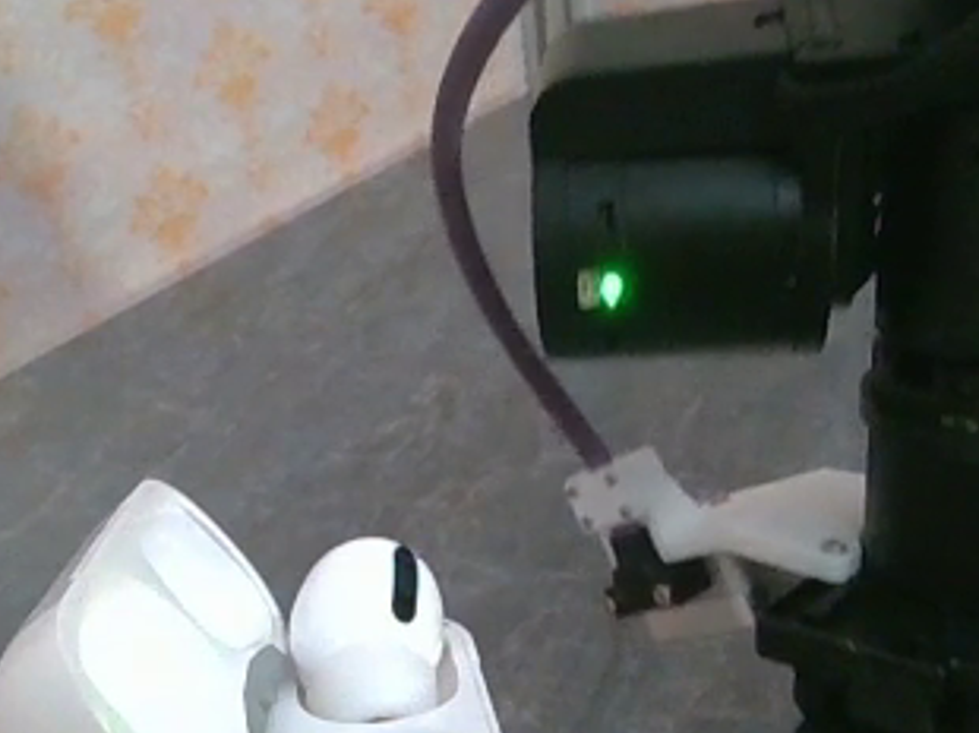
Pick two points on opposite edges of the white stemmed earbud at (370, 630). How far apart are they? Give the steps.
True size ≈ 1.4 cm
Edge pixels: (288, 630), (443, 630)
Size in the image = 443 − 288 = 155 px
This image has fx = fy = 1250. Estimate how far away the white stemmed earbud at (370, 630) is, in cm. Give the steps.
Depth = focal length × true size / size in the image = 1250 × 1.4 / 155 = 11.3 cm
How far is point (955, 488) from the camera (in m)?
0.251
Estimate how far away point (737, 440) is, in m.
0.532
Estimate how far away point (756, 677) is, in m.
0.424
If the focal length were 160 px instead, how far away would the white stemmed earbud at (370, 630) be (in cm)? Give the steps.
Depth = focal length × true size / size in the image = 160 × 1.4 / 155 = 1.4 cm
